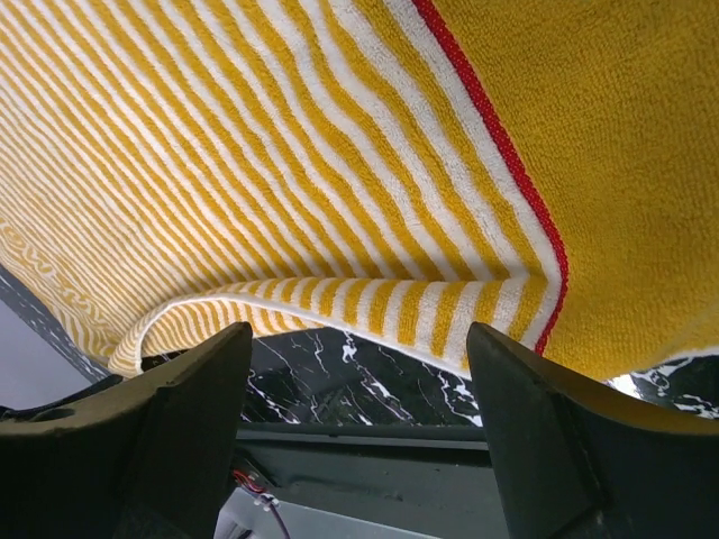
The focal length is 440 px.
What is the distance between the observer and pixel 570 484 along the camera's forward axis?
0.077 m

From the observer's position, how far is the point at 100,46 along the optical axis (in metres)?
0.229

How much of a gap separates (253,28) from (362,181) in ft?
0.251

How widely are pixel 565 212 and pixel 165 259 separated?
0.946 feet

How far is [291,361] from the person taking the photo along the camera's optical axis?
1.153 feet

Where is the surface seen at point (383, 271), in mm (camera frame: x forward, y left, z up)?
(228, -10, 2)

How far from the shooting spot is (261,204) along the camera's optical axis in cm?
24.4

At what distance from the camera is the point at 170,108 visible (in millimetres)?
232

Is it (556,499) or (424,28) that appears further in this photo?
(424,28)

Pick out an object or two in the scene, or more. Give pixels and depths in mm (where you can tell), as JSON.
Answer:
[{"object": "striped towel", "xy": [337, 303], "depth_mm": 225}, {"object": "plain yellow band", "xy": [628, 168]}]

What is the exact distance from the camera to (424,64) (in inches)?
6.08

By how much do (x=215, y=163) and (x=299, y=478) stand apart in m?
0.418

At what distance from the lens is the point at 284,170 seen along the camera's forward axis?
0.219 metres

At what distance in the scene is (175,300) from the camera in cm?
33.3

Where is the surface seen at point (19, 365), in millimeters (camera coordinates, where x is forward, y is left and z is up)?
(727, 576, -152)

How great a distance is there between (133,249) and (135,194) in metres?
0.069

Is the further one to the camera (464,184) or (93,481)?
(464,184)

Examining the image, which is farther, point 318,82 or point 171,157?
point 171,157
